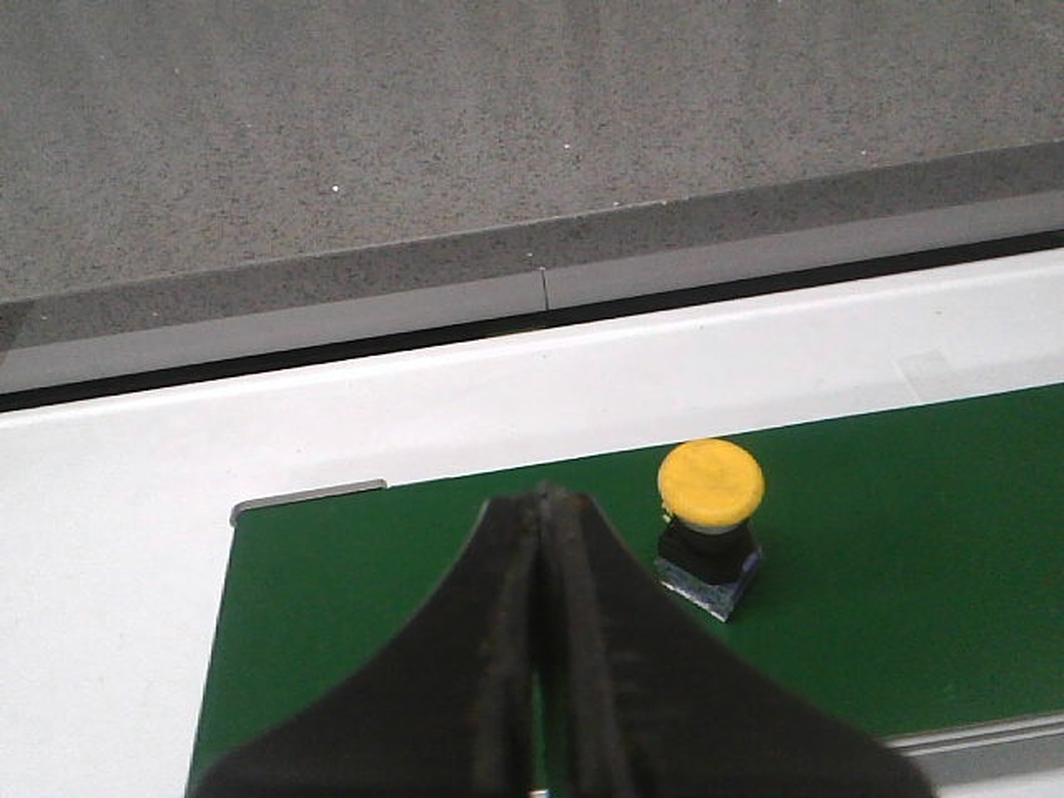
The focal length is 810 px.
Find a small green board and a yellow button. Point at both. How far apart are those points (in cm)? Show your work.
Small green board: pixel (903, 605), depth ~ 33.5 cm
Yellow button: pixel (710, 482), depth ~ 28.8 cm
Offset in the image plane ~ 10.5 cm
Depth offset = 33.5 - 28.8 = 4.7 cm
Distance = sqrt(offset in the image plane**2 + depth offset**2) = sqrt(10.5**2 + 4.7**2) = 11.5 cm
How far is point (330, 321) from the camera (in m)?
0.558
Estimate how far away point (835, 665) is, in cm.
32.2
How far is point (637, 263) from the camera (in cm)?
54.5
